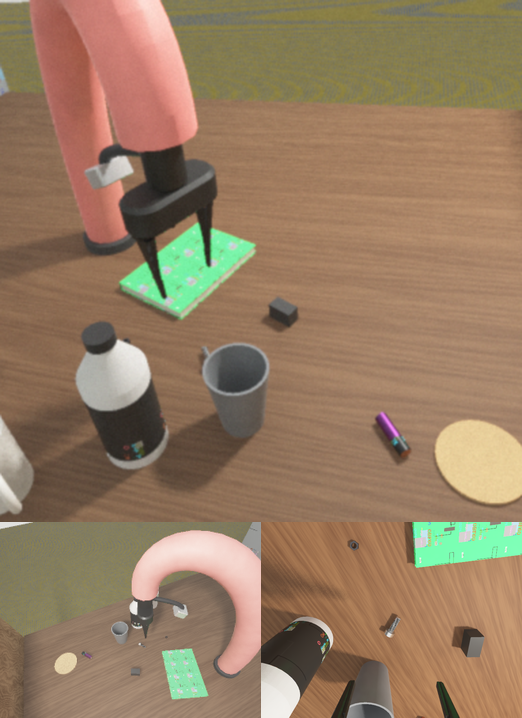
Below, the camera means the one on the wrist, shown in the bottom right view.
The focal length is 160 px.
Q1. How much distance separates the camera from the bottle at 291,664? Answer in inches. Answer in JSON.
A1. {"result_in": 6.6}

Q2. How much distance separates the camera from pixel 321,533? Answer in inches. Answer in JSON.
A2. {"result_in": 7.8}

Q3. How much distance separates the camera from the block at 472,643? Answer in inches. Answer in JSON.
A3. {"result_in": 9.3}

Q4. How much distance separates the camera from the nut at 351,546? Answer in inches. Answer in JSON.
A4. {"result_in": 7.9}

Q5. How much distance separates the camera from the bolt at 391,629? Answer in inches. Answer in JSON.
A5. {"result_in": 9.5}

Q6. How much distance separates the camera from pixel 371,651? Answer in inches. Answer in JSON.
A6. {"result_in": 10.7}

